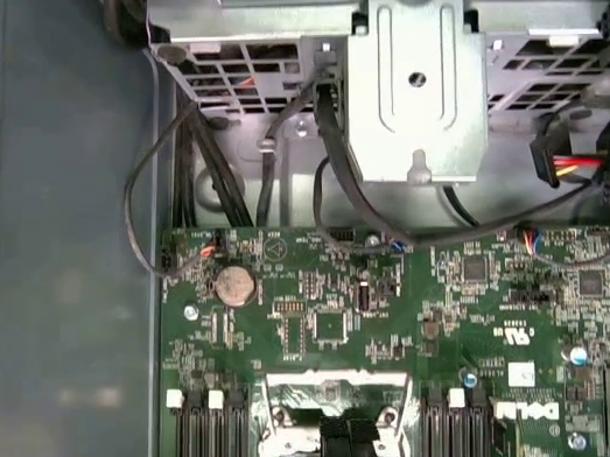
please estimate depth for the surface at (427,143)
(Unit: m) Roughly is fine. About 0.16 m.
What's the depth to the surface at (41,448) in m? Roughly is fine. 0.14 m from the camera.
What's the z-distance of the surface at (594,320) from the camera in m? Roughly is fine. Approximately 0.23 m.
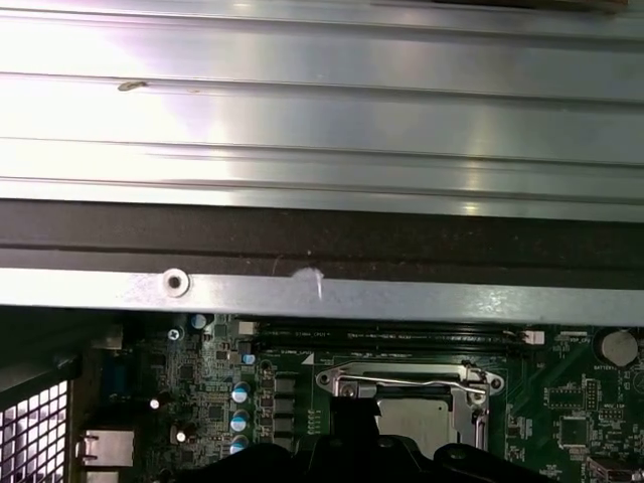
please estimate depth for the surface at (409,69)
(Unit: m) Roughly is fine. About 0.25 m.
What's the depth to the surface at (618,152) in m? Roughly is fine. 0.25 m from the camera.
What's the z-distance of the surface at (184,259) from the camera in m? Roughly is fine. Approximately 0.07 m.
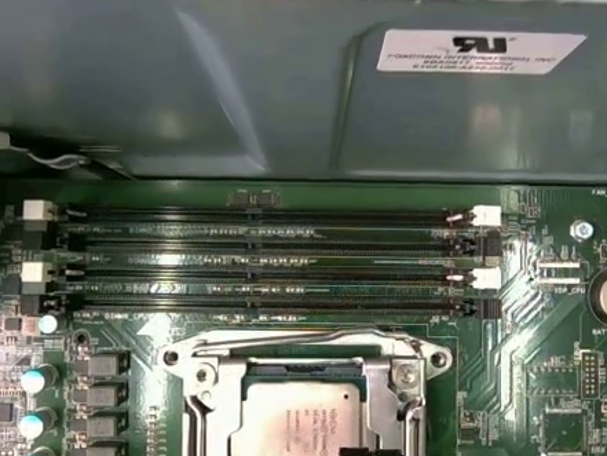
please estimate depth for the surface at (565,441)
(Unit: m) Roughly is fine. About 0.19 m.
What's the depth to the surface at (448,449) in m? Roughly is fine. 0.19 m from the camera.
What's the z-distance of the surface at (116,413) from the camera in m? Roughly is fine. Approximately 0.19 m.
